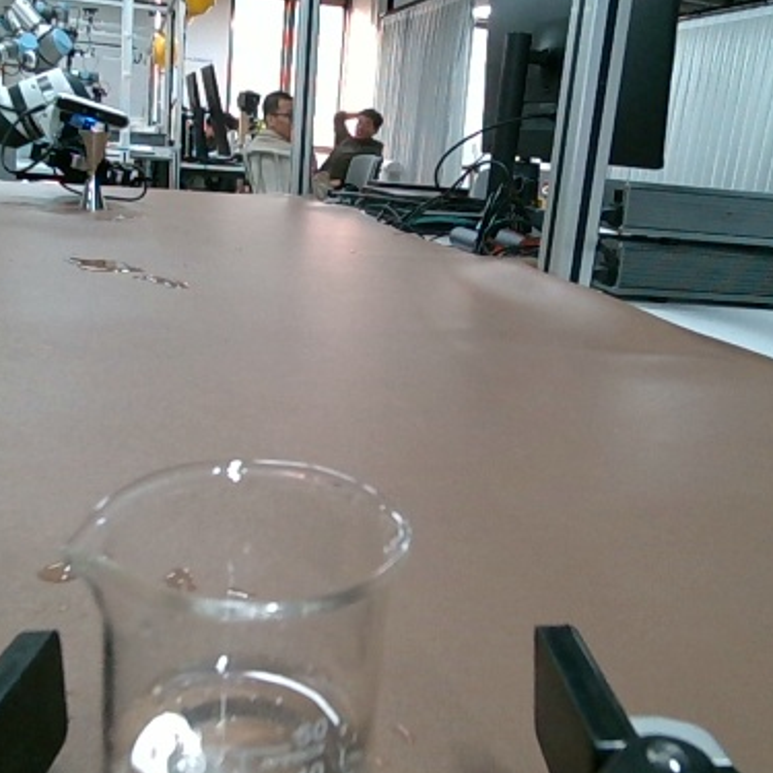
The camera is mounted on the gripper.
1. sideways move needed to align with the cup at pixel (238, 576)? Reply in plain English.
Compared with the fingertips, the cup at pixel (238, 576) sits off to the side by 2.2 centimeters left.
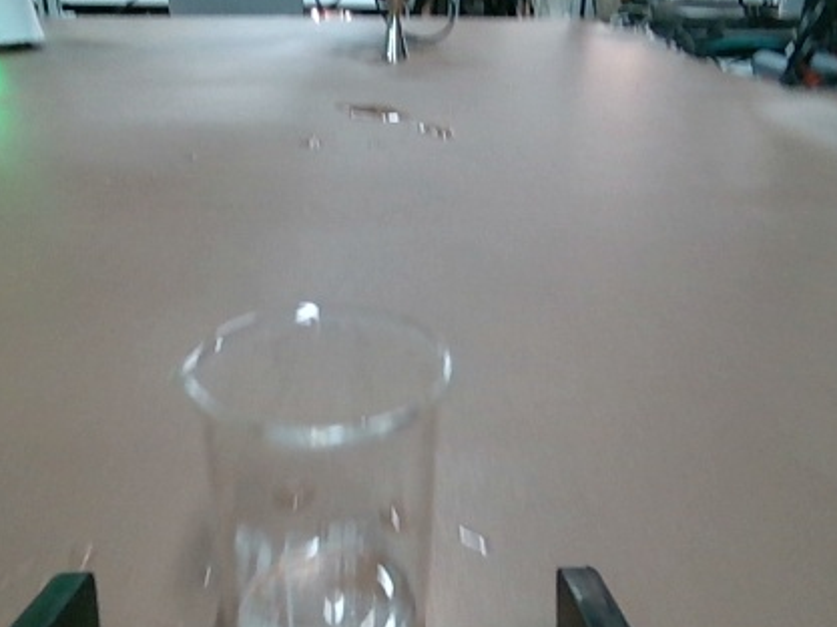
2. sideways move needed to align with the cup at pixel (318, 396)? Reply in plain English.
Compared with the fingertips, the cup at pixel (318, 396) sits off to the side by 0.9 centimeters left.
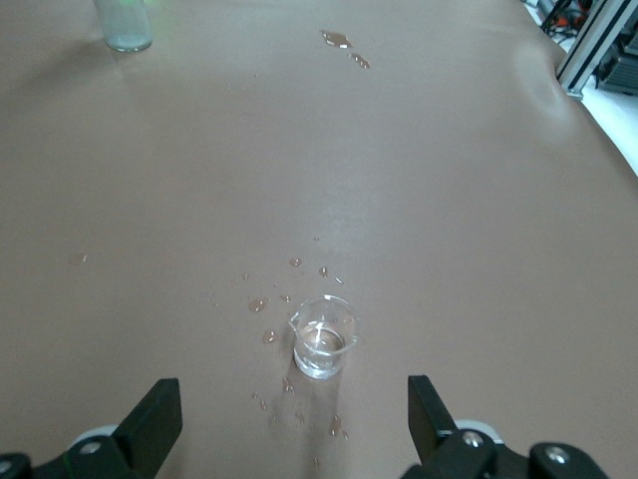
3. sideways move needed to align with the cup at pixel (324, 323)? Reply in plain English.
Compared with the fingertips, the cup at pixel (324, 323) sits off to the side by 1.6 centimeters right.
